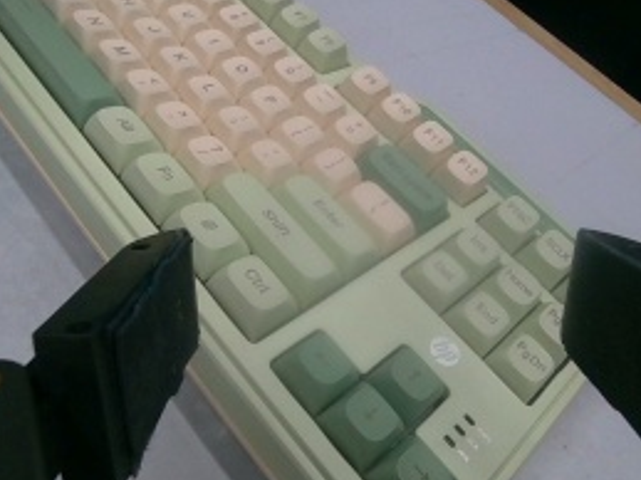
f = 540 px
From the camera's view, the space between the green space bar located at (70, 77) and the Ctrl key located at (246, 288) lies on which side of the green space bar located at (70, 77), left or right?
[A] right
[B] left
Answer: A
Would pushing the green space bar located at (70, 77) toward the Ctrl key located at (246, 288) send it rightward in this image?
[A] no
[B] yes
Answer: B
